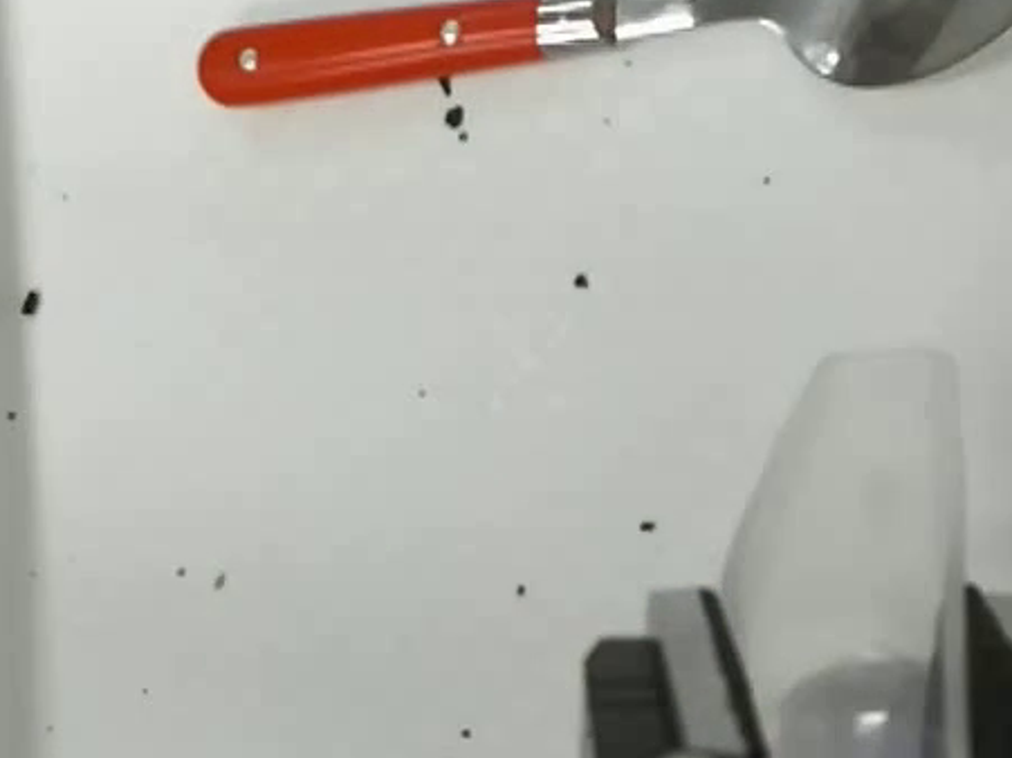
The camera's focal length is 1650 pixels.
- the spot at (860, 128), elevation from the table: 0.0 cm.
